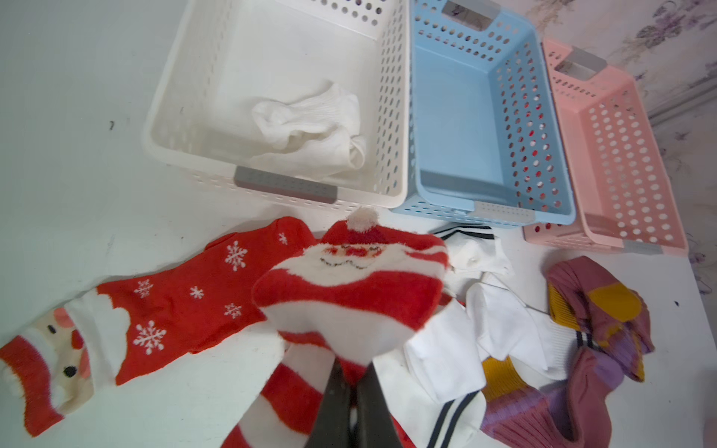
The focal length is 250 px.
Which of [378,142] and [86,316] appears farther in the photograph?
[378,142]

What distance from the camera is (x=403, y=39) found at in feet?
0.941

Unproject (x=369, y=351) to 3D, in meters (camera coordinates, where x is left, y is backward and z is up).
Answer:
(-0.005, -0.081, -0.040)

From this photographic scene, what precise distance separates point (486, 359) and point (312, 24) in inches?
18.38

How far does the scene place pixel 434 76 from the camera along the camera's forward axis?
1.302 feet

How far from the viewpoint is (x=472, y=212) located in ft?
0.825

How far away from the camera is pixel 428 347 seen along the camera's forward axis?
25.5 centimetres

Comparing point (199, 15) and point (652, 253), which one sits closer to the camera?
point (199, 15)

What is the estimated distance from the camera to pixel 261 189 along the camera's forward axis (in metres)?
0.201

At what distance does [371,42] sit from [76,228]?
0.402 metres

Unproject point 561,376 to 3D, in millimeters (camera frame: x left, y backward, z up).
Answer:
(-271, -327, -190)

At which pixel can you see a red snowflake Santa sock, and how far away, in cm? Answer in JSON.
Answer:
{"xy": [175, 303], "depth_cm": 21.7}

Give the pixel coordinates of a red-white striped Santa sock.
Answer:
[349,291]

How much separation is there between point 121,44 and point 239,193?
0.653 ft

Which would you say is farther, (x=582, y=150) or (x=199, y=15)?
(x=582, y=150)

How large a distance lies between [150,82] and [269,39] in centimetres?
14.7

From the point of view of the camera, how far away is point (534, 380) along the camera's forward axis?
0.323 metres

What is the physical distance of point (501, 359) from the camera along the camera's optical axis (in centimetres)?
28.8

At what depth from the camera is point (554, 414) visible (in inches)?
12.20
